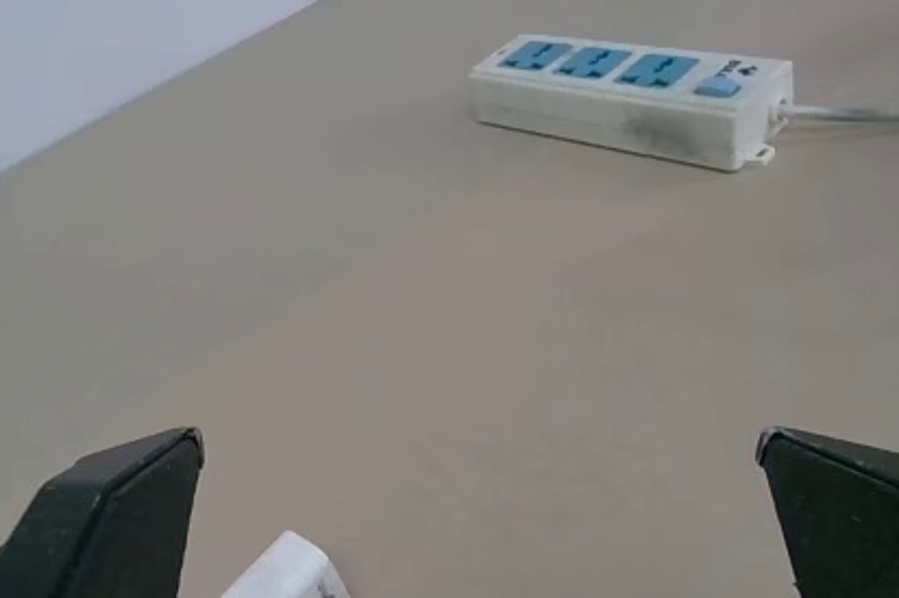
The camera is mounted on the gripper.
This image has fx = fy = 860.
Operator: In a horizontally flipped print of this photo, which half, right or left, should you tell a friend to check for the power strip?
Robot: Left.
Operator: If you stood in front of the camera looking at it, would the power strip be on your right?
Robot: No.
